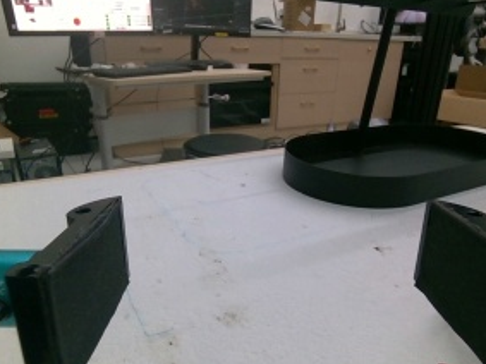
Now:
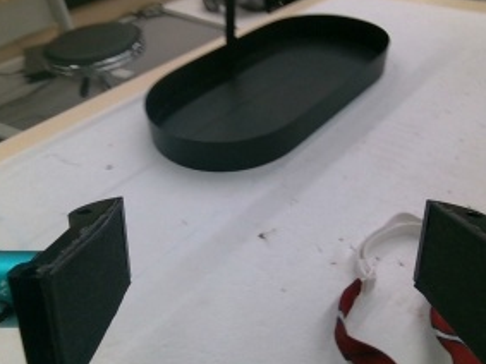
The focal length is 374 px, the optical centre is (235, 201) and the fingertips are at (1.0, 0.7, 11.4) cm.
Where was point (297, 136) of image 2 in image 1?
[418, 196]
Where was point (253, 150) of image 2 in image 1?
[376, 189]
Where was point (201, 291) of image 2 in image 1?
[314, 269]
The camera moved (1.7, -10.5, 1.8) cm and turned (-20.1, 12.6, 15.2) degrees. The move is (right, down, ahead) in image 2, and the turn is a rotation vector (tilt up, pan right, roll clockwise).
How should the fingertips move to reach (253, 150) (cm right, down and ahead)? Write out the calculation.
In image 1: (376, 189)
Lens distortion: small
With the camera's turn undone = (376, 189) rotated by (20.1, -12.6, -15.2) degrees = (270, 28)
Disparity in y = 28 - 150 = -122 px
Pixels from centre = 28 - 201 = -173 px
Depth = (focal length * move down - pixels from centre * move ahead) / disparity = (374 * (-10.5) - (-173) * 1.8) / (-122) = (-3927 - (-311.4)) / (-122) = -3615.6 / (-122) = 29.6 cm
Right of the camera = (x - centre x) * depth / focal length = (253 - 235) * 29.6 / 374 = 1.4 cm
Down from the camera = (y - centre y) * depth / focal length = (150 - 201) * 29.6 / 374 = -4.0 cm
From the fingertips = (right, down, depth) - fingertips = (1.4, -4.0, 29.6) - (1.0, 0.7, 11.4) = (0.4, -4.7, 18.2) cm
Would closing now pinch that exact spot? no
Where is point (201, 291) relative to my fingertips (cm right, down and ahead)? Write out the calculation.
In image 1: (314, 269)
Lens distortion: small
With the camera's turn undone = (314, 269) rotated by (20.1, -12.6, -15.2) degrees = (228, 125)
Disparity in y = 125 - 291 = -166 px
Pixels from centre = 125 - 201 = -76 px
Depth = (focal length * move down - pixels from centre * move ahead) / disparity = (374 * (-10.5) - (-76) * 1.8) / (-166) = (-3927 - (-136.8)) / (-166) = -3790.2 / (-166) = 22.8 cm
Right of the camera = (x - centre x) * depth / focal length = (201 - 235) * 22.8 / 374 = -2.1 cm
Down from the camera = (y - centre y) * depth / focal length = (291 - 201) * 22.8 / 374 = 5.5 cm
From the fingertips = (right, down, depth) - fingertips = (-2.1, 5.5, 22.8) - (1.0, 0.7, 11.4) = (-3.1, 4.8, 11.4) cm
Would closing now pinch that exact spot? no
